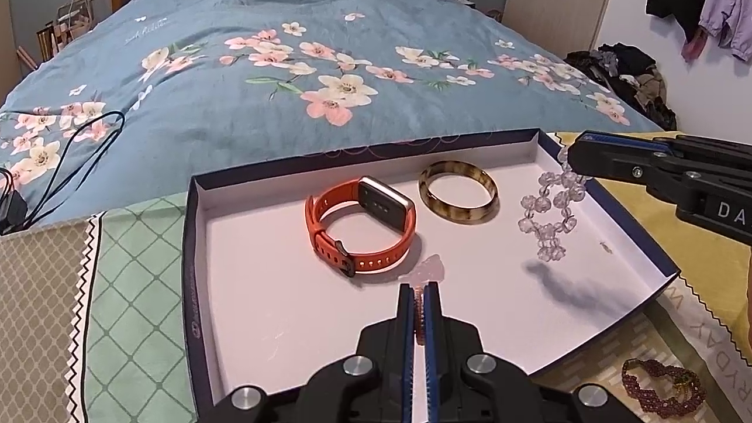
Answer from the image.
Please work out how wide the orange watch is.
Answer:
0.066 m
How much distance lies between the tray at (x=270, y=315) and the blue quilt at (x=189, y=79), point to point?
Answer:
0.461 m
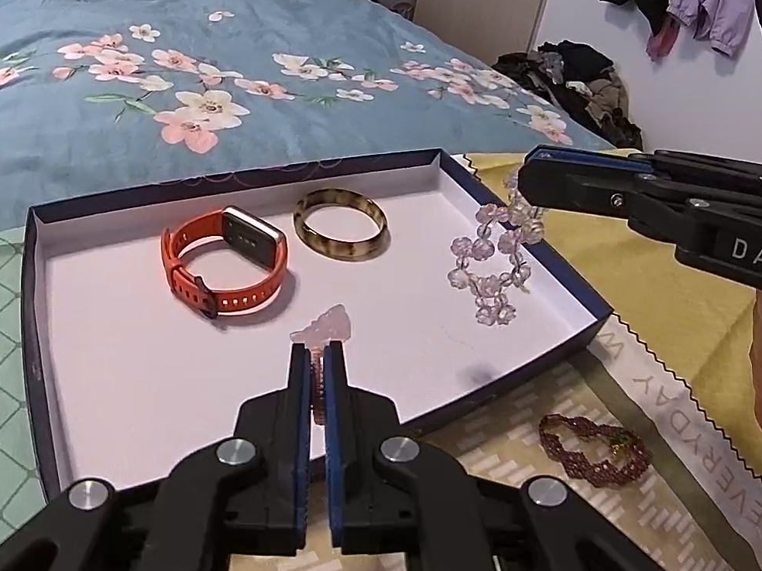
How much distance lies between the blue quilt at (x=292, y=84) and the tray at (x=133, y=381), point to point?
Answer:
0.612 m
